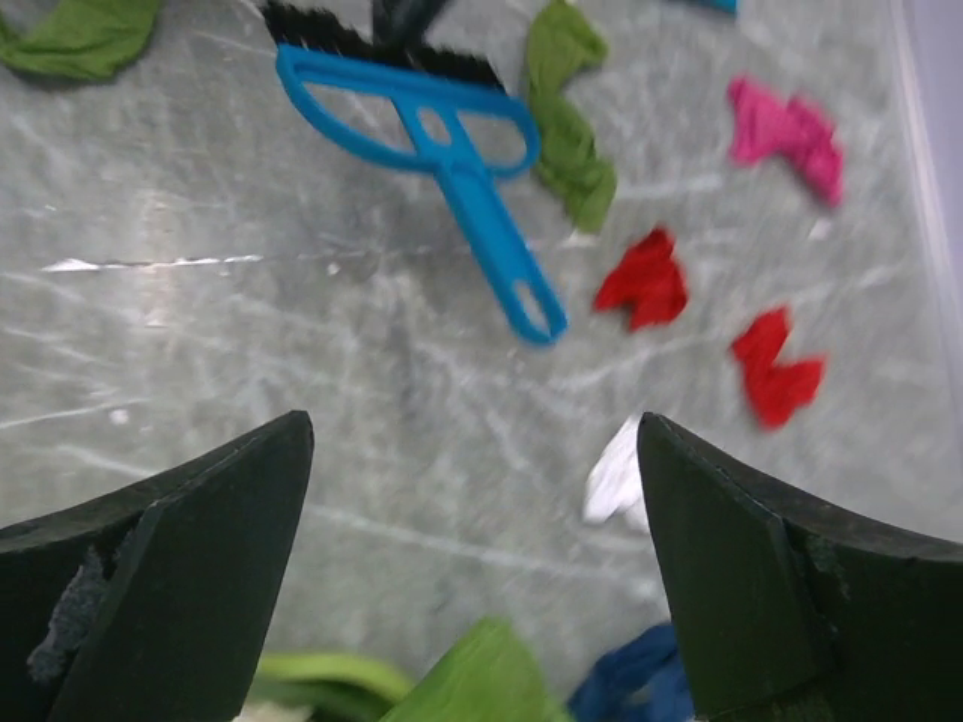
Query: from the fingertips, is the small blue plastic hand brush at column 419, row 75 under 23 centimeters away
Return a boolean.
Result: True
